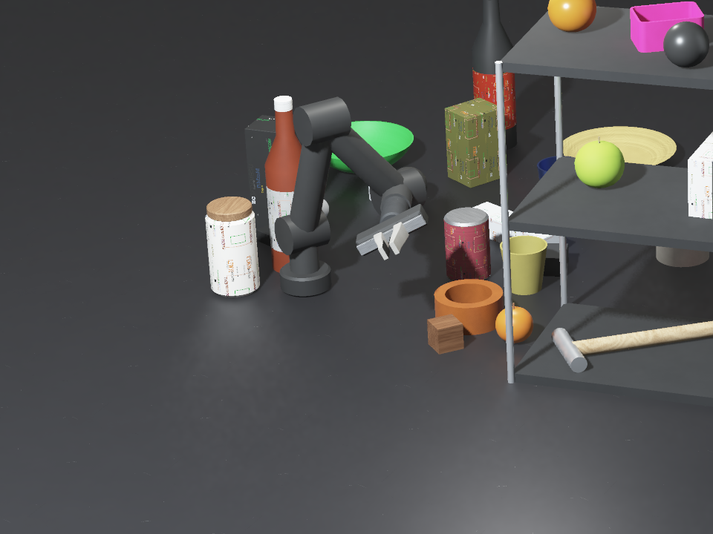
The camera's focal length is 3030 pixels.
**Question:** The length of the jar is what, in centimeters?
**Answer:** It's 17 centimeters long.

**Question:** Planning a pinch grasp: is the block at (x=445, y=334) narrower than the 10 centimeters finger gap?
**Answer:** Yes

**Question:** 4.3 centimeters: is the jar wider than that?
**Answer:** Yes

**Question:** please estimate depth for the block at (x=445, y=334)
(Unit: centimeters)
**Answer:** Roughly 476 centimeters from the viewpoint.

